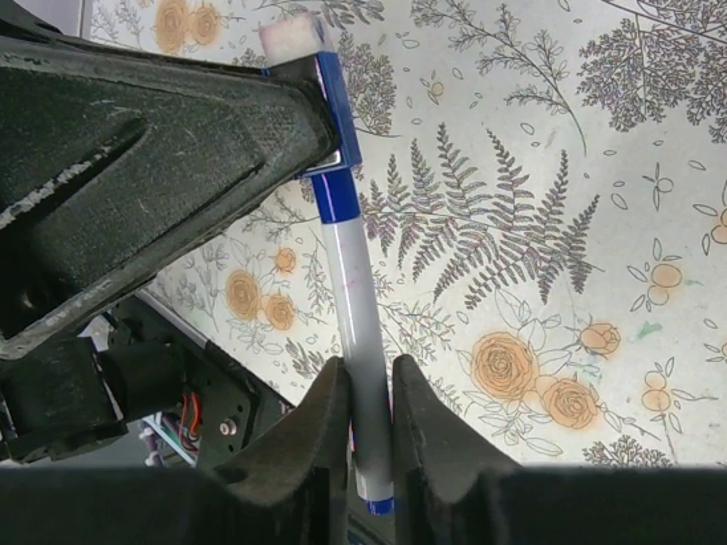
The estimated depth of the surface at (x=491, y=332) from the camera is 0.321 metres.
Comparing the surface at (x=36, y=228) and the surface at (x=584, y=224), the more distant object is the surface at (x=584, y=224).
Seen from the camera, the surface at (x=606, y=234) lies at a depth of 0.277 metres.
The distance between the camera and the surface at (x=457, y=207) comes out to 0.325 metres.
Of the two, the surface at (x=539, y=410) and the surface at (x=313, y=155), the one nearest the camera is the surface at (x=313, y=155).
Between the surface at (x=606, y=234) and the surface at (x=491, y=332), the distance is 0.083 metres.
